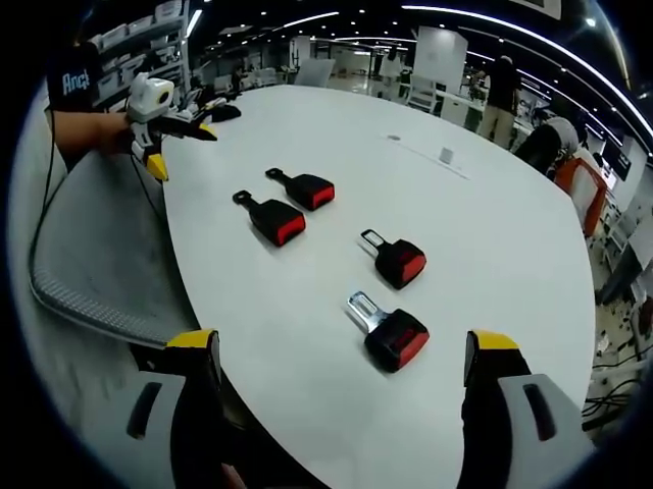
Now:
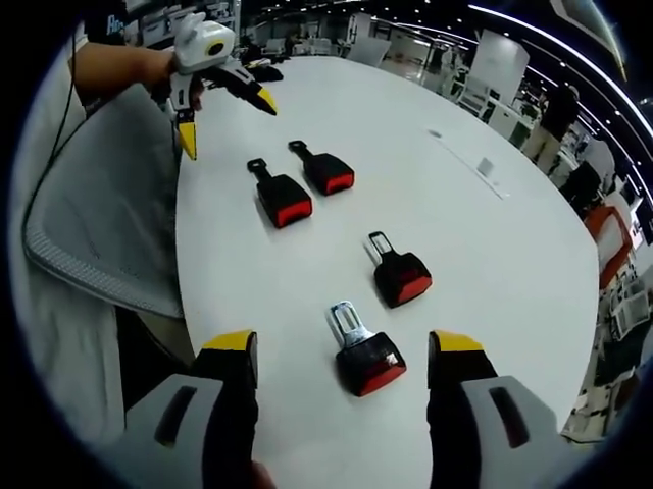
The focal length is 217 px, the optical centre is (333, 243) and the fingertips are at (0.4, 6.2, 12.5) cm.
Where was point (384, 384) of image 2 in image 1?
[413, 355]
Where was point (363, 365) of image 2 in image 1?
[390, 342]
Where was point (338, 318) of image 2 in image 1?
[355, 308]
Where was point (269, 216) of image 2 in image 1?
[268, 238]
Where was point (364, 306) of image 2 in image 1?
[374, 293]
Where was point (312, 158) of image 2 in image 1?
[291, 181]
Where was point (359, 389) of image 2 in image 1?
[392, 366]
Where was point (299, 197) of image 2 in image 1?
[291, 215]
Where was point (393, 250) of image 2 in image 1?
[385, 241]
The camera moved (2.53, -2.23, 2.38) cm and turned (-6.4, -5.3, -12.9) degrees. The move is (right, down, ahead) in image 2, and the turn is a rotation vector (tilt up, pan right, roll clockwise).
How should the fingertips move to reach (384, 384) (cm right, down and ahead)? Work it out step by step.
Match in image 1: (413, 355)
Lens distortion: too large to triangulate
Depth ≈ 15.6 cm
Right of the camera ≈ 4.4 cm
Down from the camera ≈ 12.3 cm
From the fingertips = (right, down, depth) − fingertips = (4.4, 12.3, 15.6) − (0.4, 6.2, 12.5) = (4.0, 6.1, 3.1) cm
If I closed now, would that point be between the fingertips? no
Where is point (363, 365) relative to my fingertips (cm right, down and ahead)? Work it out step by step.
Match in image 1: (390, 342)
Lens distortion: too large to triangulate
Depth ≈ 15.5 cm
Right of the camera ≈ 2.4 cm
Down from the camera ≈ 9.9 cm
From the fingertips = (right, down, depth) − fingertips = (2.4, 9.9, 15.5) − (0.4, 6.2, 12.5) = (2.0, 3.7, 3.0) cm
If I closed now, would that point be between the fingertips? no
